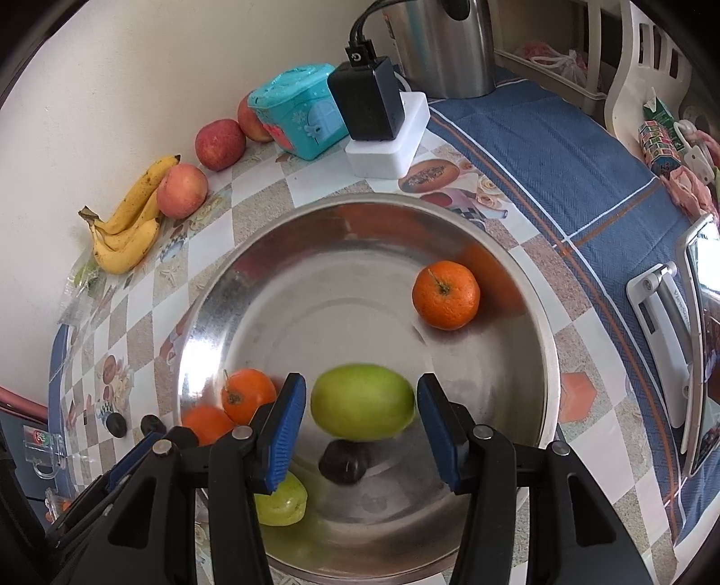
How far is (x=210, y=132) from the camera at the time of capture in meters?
0.266

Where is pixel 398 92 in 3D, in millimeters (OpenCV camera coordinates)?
(32, -172, 168)

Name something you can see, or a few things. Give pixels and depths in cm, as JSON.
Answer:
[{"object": "dark plum", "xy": [344, 460], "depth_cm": 12.5}, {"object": "steel bowl", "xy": [342, 224], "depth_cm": 18.0}, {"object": "green mango", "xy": [363, 407], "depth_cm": 10.9}, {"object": "charger", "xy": [374, 120], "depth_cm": 17.1}]

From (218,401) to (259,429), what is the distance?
121 mm

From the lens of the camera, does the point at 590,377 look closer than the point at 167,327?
Yes

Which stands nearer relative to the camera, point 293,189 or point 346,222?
point 346,222

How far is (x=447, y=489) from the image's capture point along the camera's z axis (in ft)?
0.394

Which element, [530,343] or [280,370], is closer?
[530,343]

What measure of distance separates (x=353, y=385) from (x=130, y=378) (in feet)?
0.949

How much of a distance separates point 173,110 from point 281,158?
0.228 meters

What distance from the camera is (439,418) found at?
0.086m

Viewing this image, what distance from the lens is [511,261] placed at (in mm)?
124

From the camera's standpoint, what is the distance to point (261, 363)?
0.183 metres

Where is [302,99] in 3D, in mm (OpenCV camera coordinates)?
(-49, -186, 189)

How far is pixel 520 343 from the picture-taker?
11.9cm

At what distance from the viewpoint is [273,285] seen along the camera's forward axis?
19.8 cm

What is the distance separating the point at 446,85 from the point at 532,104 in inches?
4.17

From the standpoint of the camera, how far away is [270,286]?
19.8 centimetres
